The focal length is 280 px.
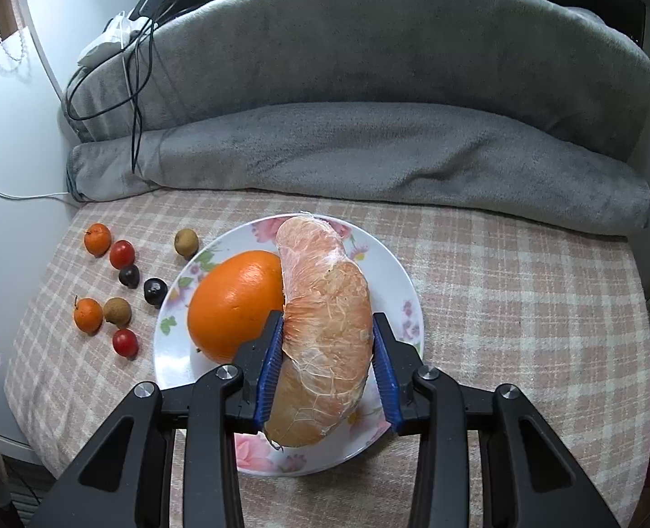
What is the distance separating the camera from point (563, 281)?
0.566 ft

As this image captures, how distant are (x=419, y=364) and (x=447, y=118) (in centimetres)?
20.2

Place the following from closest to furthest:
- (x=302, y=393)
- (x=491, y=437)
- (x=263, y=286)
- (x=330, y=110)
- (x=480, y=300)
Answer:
(x=491, y=437) < (x=302, y=393) < (x=263, y=286) < (x=480, y=300) < (x=330, y=110)

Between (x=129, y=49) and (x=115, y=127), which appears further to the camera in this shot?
(x=115, y=127)

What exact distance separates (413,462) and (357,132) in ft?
0.834

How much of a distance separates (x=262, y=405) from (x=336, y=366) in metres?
0.036

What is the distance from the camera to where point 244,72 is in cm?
22.0

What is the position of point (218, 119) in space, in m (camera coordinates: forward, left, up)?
(0.256, 0.114, 0.153)

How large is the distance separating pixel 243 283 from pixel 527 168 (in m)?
0.234

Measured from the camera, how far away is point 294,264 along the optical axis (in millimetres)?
123

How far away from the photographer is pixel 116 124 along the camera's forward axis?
30.3 cm

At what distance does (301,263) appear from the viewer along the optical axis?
0.396 feet

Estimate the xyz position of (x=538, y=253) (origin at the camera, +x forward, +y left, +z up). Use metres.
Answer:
(0.191, -0.185, 0.006)

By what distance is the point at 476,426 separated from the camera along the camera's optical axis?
66 millimetres

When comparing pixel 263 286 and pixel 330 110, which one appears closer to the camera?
pixel 263 286

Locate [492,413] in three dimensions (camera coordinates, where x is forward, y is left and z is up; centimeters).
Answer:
(6.4, -5.0, -4.5)

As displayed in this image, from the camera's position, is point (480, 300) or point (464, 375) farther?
point (480, 300)

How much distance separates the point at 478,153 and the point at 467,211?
5.5 cm

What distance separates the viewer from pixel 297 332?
0.106m

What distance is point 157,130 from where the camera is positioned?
0.950 ft

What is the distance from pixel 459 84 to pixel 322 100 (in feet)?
0.421

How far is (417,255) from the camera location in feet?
0.700

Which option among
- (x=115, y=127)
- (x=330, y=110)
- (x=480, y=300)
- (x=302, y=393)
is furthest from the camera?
(x=115, y=127)
